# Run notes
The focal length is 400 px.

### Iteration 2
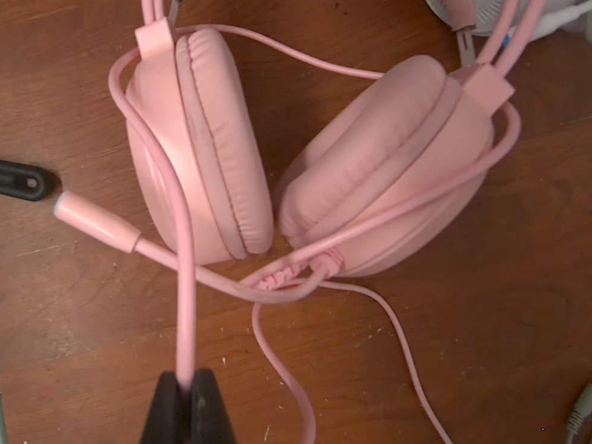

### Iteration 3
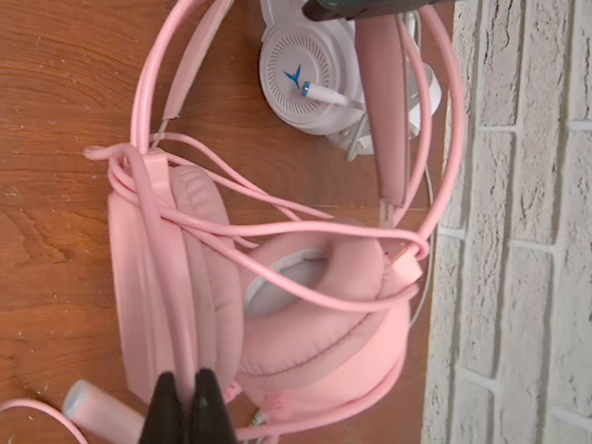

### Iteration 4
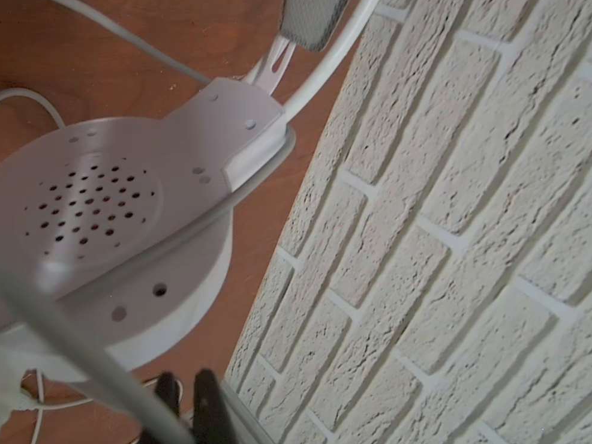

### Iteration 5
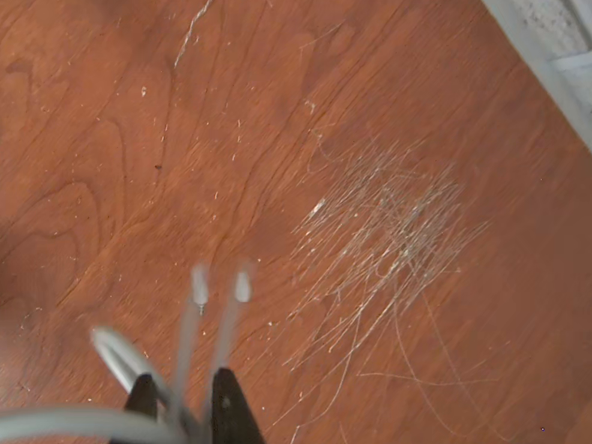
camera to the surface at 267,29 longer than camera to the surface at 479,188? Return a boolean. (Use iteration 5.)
False

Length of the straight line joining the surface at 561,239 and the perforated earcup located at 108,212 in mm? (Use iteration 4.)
416

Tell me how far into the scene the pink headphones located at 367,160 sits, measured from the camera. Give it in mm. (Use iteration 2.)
170

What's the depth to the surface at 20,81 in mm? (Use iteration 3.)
207

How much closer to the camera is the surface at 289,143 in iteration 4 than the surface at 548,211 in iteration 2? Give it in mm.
192

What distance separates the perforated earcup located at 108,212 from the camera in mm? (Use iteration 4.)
128

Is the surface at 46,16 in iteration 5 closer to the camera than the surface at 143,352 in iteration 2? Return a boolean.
True

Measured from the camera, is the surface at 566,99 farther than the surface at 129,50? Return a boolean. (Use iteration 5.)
True

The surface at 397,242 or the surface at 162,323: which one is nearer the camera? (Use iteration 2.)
surface at 397,242

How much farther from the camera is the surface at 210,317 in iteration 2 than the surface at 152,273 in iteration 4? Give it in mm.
172

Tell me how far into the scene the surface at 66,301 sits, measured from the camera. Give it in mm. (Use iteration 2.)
264

